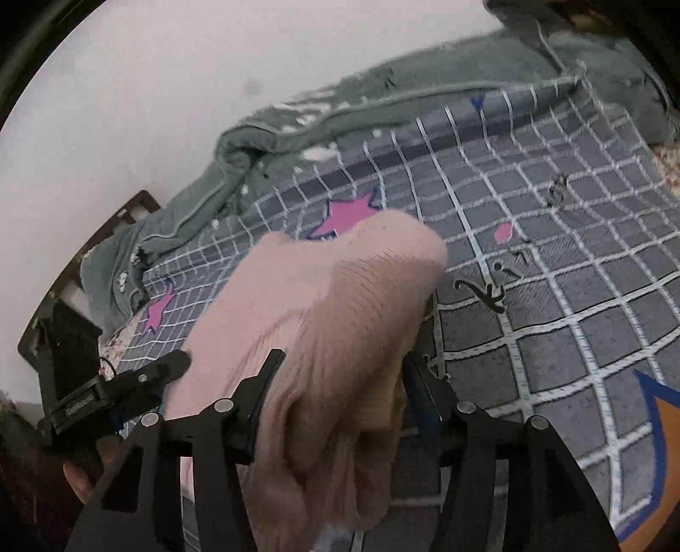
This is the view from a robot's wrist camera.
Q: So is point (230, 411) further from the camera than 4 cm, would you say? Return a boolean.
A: true
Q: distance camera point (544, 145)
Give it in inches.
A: 9.3
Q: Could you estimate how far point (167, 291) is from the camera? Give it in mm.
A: 530
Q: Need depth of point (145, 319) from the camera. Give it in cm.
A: 49.7
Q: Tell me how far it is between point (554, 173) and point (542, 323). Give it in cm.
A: 19.6
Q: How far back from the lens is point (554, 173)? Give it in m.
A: 0.192
